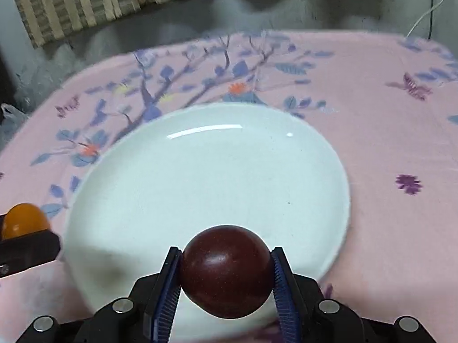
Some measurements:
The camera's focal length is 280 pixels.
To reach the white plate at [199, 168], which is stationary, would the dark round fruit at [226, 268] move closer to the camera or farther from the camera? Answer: Farther
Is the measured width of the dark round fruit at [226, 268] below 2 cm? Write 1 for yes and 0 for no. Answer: 0
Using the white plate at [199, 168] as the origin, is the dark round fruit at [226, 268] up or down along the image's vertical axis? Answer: Down
